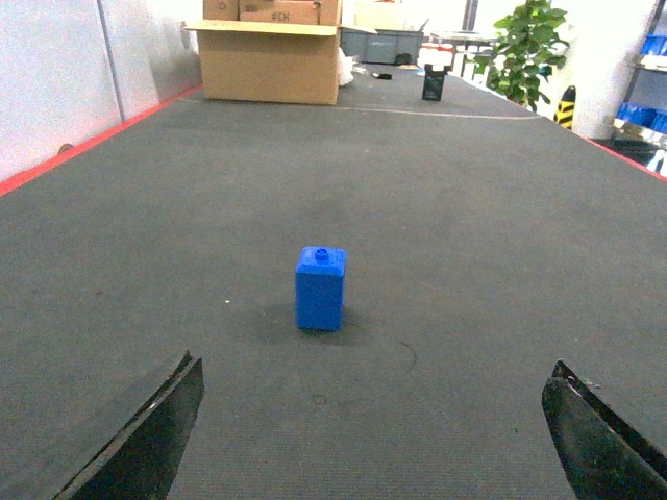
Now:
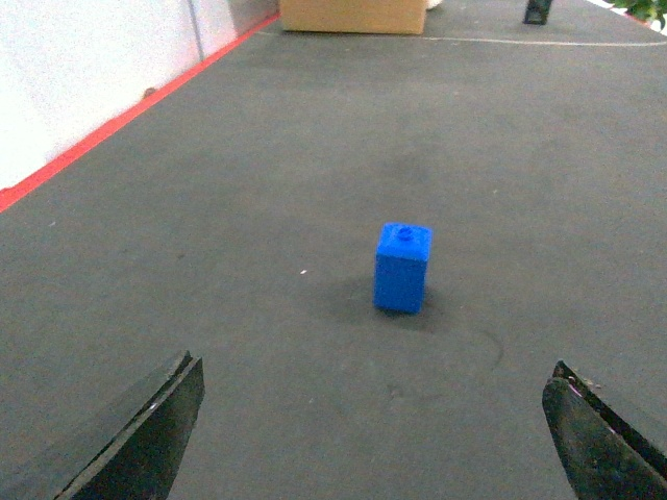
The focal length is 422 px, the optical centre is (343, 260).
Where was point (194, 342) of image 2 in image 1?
[112, 371]
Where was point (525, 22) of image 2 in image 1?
[424, 98]
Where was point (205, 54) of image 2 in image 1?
[127, 116]
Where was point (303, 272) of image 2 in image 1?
[227, 301]
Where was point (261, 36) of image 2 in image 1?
[183, 103]
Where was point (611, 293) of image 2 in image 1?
[505, 303]
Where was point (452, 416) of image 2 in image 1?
[374, 415]
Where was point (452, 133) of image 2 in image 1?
[365, 183]
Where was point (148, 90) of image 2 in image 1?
[64, 146]
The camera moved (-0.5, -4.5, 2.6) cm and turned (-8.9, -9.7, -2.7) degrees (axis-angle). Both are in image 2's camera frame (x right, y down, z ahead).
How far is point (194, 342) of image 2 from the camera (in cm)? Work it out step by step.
Match in image 1: (112, 371)
Lens distortion: small
Without the rotation = (112, 371) rotated by (8.9, 9.7, 2.7) degrees = (199, 289)
Parallax in y = 289 − 342 = -53 px
Pixels from centre = 289 − 260 = 29 px
Depth = (focal length × move down − pixels from centre × move ahead) / parallax = (422 × (-4.5) − 29 × 2.6) / (-53) = (-1899 − 75.4) / (-53) = -1974.4 / (-53) = 37.3 cm
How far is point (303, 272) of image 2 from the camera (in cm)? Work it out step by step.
Match in image 1: (227, 301)
Lens distortion: small
Without the rotation = (227, 301) rotated by (8.9, 9.7, 2.7) degrees = (301, 231)
Parallax in y = 231 − 272 = -41 px
Pixels from centre = 231 − 260 = -29 px
Depth = (focal length × move down − pixels from centre × move ahead) / parallax = (422 × (-4.5) − (-29) × 2.6) / (-41) = (-1899 − (-75.4)) / (-41) = -1823.6 / (-41) = 44.5 cm
